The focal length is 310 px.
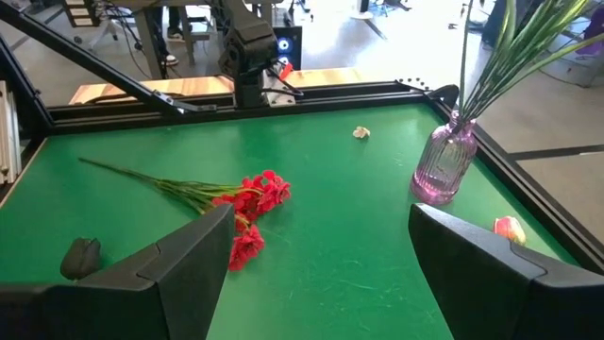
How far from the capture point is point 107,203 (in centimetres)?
42.5

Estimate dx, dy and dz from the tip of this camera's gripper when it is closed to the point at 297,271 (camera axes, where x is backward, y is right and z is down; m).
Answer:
(-0.246, -0.014, 0.102)

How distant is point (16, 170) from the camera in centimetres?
46.6

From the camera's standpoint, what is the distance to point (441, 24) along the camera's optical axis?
141.04 inches

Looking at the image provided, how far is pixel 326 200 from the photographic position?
436 millimetres

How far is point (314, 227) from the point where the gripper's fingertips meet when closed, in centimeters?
29.9

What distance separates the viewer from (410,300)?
33.3 centimetres

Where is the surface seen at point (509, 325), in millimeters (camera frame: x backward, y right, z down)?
(-66, 45, 34)

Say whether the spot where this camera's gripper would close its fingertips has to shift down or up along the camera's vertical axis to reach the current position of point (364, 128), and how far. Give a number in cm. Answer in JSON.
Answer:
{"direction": "up", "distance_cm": 8.8}

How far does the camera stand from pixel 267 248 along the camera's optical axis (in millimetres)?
376

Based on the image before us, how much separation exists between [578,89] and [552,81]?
0.189m

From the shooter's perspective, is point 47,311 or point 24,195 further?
point 24,195

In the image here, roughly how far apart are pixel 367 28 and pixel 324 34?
1.764 ft

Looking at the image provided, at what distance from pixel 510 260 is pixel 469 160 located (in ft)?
1.211

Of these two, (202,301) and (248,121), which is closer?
(202,301)

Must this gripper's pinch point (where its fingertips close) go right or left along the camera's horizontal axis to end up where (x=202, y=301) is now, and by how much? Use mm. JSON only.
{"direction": "left", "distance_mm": 35}

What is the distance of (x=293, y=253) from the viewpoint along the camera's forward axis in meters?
0.373

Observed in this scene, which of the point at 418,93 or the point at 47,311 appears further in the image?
the point at 418,93

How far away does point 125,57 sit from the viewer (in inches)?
96.90

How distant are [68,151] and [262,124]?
0.329 metres

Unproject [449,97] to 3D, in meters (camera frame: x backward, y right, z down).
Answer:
(-0.625, 0.305, -0.143)

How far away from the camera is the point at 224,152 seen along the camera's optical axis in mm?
512

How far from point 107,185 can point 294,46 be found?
1.835 meters

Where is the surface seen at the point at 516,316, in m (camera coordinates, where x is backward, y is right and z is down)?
(-0.064, 0.045, 0.031)

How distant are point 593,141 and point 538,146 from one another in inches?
16.29

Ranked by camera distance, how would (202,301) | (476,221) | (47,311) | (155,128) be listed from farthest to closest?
(155,128)
(476,221)
(202,301)
(47,311)

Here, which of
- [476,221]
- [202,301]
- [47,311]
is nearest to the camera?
[47,311]
